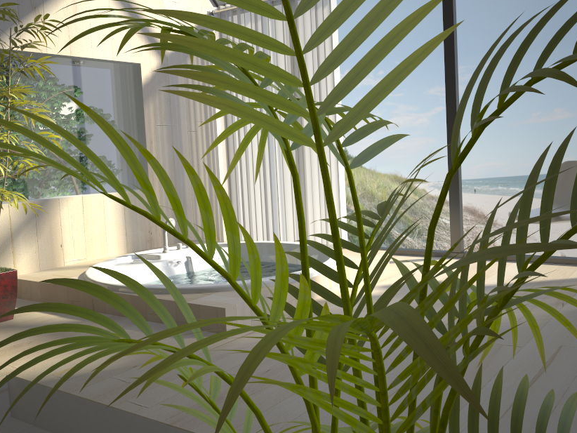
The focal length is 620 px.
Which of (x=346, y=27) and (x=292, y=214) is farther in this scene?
(x=346, y=27)

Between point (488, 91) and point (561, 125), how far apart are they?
1.67 meters

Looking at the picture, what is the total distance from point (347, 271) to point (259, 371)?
1.46 m

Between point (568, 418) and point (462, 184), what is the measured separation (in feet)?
45.9

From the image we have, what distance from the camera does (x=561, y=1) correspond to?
0.54 metres

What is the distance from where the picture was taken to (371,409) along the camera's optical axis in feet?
6.45

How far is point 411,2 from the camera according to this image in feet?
45.5

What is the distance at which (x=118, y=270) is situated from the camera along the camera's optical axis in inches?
155

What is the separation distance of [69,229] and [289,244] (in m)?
1.54

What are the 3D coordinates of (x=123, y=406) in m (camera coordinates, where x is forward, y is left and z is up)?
(2.07, 0.55, -0.63)

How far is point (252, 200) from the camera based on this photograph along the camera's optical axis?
535 centimetres

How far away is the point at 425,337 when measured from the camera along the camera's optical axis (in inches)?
8.5

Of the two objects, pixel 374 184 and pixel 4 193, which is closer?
pixel 4 193

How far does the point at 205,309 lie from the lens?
2.90m

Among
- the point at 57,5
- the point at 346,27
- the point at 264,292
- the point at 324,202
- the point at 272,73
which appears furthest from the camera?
the point at 346,27

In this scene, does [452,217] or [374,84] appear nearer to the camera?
[452,217]

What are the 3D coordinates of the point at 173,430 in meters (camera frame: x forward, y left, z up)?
(1.90, 0.35, -0.65)

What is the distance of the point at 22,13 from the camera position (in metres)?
3.92

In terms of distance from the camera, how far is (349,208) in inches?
563

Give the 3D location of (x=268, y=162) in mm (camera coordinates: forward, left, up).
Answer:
(5215, 169, 456)

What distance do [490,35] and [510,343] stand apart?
41.0ft

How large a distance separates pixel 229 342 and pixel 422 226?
12.1 meters

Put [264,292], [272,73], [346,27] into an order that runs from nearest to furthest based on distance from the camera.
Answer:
[272,73]
[264,292]
[346,27]
